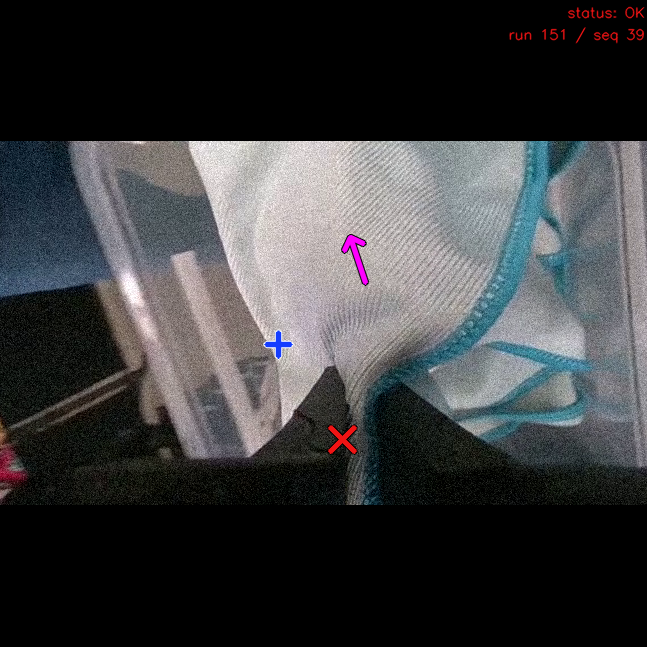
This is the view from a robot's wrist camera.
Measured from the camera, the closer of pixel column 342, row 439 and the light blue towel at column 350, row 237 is pixel column 342, row 439.
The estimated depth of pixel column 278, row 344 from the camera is 13.1 cm.
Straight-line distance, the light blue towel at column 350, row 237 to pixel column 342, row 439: 6.2 cm.
